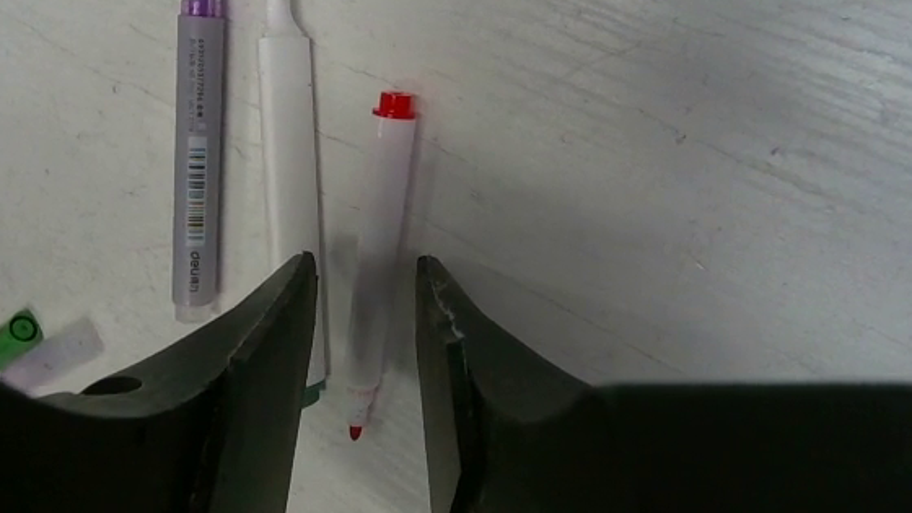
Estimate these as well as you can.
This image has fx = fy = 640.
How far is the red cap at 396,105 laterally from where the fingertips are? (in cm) 0.7 to the right
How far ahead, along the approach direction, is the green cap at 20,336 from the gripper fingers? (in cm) 1.6
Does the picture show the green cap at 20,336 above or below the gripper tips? below
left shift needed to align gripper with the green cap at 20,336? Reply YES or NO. YES
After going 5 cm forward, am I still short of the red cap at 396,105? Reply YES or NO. NO
